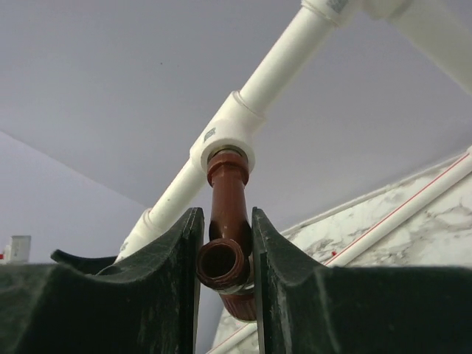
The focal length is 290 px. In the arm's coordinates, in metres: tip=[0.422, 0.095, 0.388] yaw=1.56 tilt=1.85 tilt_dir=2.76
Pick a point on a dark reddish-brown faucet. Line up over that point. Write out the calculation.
Dark reddish-brown faucet: pixel (225, 258)
Going straight down, the gripper lands at: (227, 216)
Offset right in the image: about 0.002 m
Offset up in the image: about -0.035 m
Image right, in the arm's axes = (cos(yaw), sin(yaw)) = (cos(1.56), sin(1.56)) = (0.011, 1.000)
Image up, in the arm's axes = (-sin(yaw), cos(yaw)) = (-1.000, 0.011)
Move = offset right * image right + offset up * image up = 0.002 * (0.011, 1.000) + (-0.035) * (-1.000, 0.011) = (0.035, 0.002) m
New position = tip + move = (0.422, 0.095) + (0.035, 0.002) = (0.457, 0.097) m
Length of the move = sqrt(0.035^2 + 0.002^2) = 0.035 m
Lined up before moving (within 0.02 m)? 0.035 >= 0.02, so no
